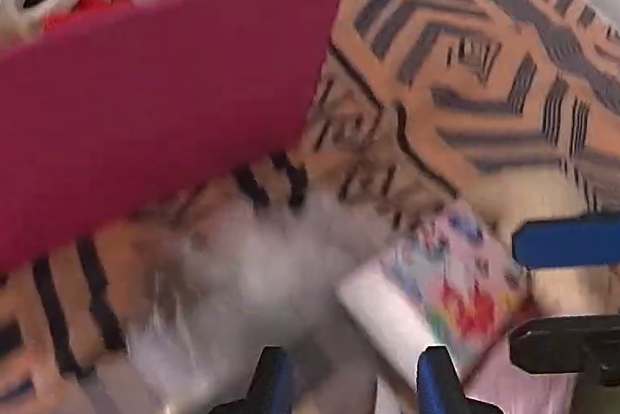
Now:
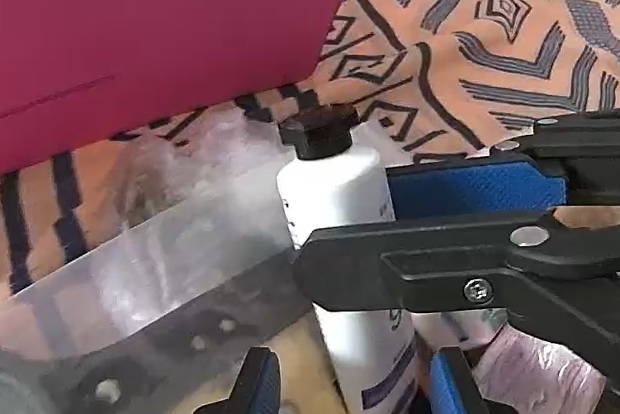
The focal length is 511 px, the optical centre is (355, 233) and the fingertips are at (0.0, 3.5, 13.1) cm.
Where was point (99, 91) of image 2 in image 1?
[106, 183]
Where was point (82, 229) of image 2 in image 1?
[114, 310]
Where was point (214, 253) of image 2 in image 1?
[233, 332]
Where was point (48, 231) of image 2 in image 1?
[83, 313]
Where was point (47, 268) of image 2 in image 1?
[88, 349]
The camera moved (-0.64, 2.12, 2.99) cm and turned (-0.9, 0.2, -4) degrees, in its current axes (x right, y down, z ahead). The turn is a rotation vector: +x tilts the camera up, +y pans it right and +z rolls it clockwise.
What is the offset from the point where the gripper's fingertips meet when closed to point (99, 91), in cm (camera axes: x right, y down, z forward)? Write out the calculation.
In image 1: (106, 183)
Lens distortion: too large to triangulate
Estimated depth ≈ 16.0 cm
Right of the camera ≈ -9.1 cm
Down from the camera ≈ -5.1 cm
From the fingertips = (right, down, depth) - fingertips = (-9.1, -5.1, 16.0) - (0.0, 3.5, 13.1) = (-9.1, -8.6, 2.9) cm
Between the fingers? no
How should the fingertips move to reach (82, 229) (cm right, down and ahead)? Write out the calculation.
In image 1: (114, 310)
Lens distortion: too large to triangulate
Estimated depth ≈ 15.0 cm
Right of the camera ≈ -8.9 cm
Down from the camera ≈ -0.1 cm
From the fingertips = (right, down, depth) - fingertips = (-8.9, -0.1, 15.0) - (0.0, 3.5, 13.1) = (-8.9, -3.6, 1.9) cm
Between the fingers? no
